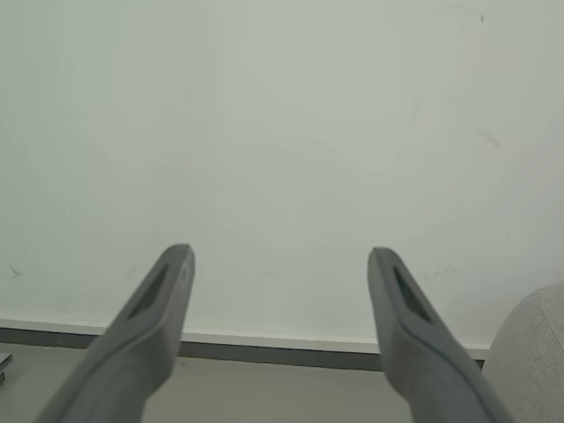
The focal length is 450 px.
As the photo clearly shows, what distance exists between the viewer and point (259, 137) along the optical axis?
708 mm

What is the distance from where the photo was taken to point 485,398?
67mm

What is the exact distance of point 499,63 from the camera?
59.7 cm

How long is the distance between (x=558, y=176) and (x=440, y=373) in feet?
2.219

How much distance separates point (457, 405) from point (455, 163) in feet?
2.106

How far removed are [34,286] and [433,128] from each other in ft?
2.751

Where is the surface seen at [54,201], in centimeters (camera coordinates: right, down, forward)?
(-43.1, -1.8, 83.7)

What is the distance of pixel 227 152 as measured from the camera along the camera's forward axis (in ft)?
2.393

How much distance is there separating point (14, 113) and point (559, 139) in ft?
2.883

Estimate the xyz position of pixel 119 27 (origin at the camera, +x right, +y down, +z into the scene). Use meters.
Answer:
(-0.252, -0.283, 0.693)

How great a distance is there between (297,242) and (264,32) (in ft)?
1.099

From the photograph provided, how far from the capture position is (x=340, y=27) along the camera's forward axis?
626mm

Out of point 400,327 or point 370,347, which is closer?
point 400,327

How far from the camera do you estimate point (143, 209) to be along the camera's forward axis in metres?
0.801

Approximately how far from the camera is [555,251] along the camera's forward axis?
672 millimetres

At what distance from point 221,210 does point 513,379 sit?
0.512 m

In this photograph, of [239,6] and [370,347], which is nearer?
[239,6]

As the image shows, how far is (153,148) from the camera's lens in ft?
2.473

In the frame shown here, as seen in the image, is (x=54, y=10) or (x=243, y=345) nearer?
(x=54, y=10)

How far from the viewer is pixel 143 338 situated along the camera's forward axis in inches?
3.15

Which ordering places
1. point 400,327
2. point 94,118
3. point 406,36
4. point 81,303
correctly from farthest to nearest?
point 81,303 > point 94,118 > point 406,36 > point 400,327

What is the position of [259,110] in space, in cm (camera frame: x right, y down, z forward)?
(-3.7, -15.6, 69.3)

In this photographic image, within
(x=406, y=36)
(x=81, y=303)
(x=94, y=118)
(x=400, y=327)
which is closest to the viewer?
(x=400, y=327)
